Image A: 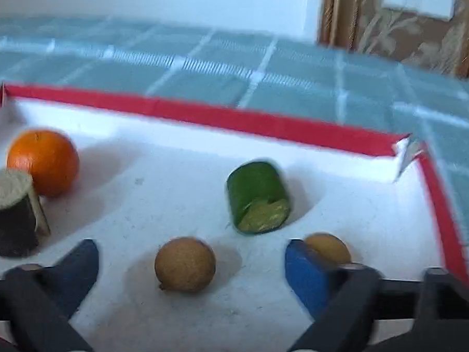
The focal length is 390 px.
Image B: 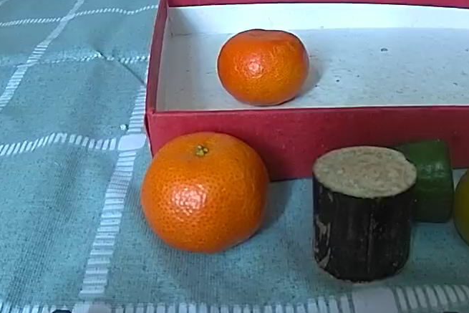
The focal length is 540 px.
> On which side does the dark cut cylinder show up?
right
